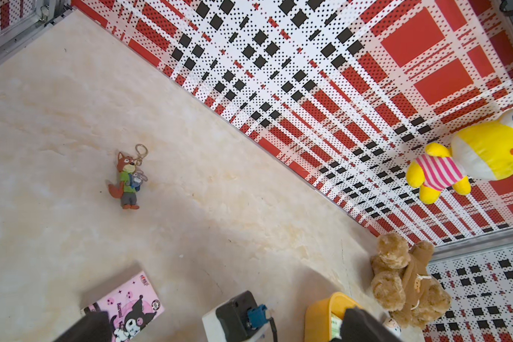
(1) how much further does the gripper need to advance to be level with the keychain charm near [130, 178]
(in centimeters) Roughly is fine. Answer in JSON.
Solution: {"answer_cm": 26}
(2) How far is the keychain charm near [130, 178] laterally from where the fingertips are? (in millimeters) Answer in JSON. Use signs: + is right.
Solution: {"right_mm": -135}
